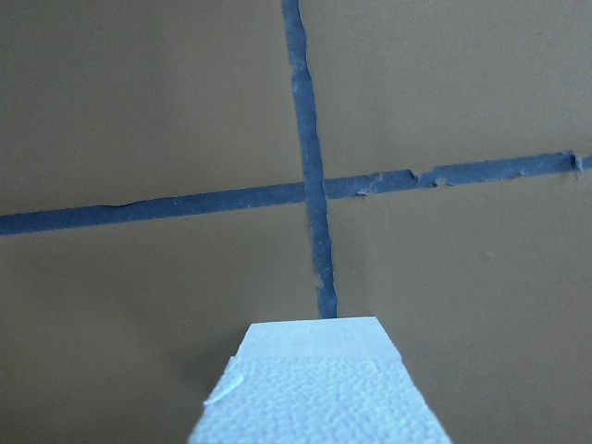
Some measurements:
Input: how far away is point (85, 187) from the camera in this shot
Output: It's about 8.3 in away.
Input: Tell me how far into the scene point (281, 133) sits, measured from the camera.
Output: 8.2 in from the camera.
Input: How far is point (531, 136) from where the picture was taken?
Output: It's about 8.1 in away.
